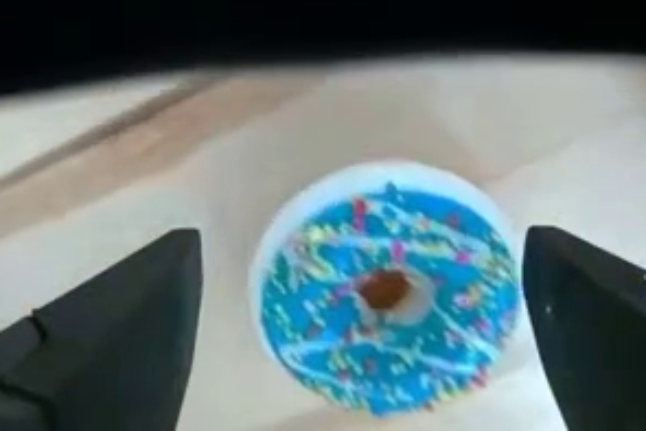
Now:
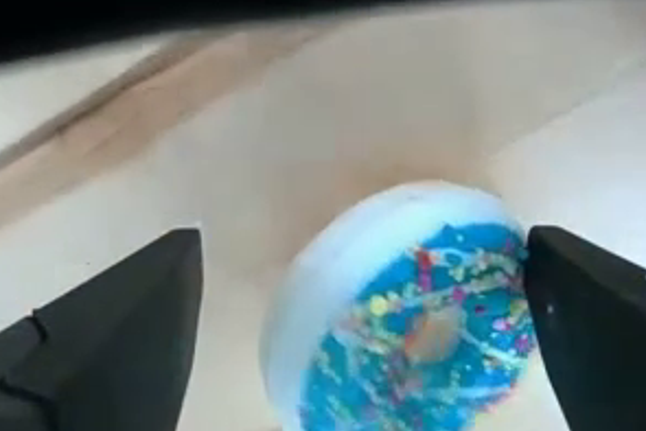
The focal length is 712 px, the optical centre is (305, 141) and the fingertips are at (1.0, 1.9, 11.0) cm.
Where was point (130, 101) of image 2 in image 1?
[177, 111]
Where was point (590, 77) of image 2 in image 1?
[581, 121]
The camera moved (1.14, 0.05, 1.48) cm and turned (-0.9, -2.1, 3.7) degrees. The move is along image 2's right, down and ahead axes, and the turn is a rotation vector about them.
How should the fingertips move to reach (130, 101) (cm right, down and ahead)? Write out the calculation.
In image 1: (177, 111)
Lens distortion: small
With the camera's turn undone = (177, 111) rotated by (0.9, 2.1, -3.7) degrees = (202, 107)
Parallax in x = 202 - 130 = 72 px
Pixels from centre = 202 - 305 = -103 px
Depth = (focal length * move right - pixels from centre * move ahead) / parallax = (712 * 1.14 - (-103) * 1.48) / 72 = (811.68 - (-152.44)) / 72 = 964.12 / 72 = 13.4 cm
Right of the camera = (x - centre x) * depth / focal length = (130 - 305) * 13.4 / 712 = -3.3 cm
Down from the camera = (y - centre y) * depth / focal length = (101 - 141) * 13.4 / 712 = -0.8 cm
Offset = (right, down, depth) - fingertips = (-3.3, -0.8, 13.4) - (1.0, 1.9, 11.0) = (-4.3, -2.7, 2.4) cm
Would closing now pinch that exact spot? no
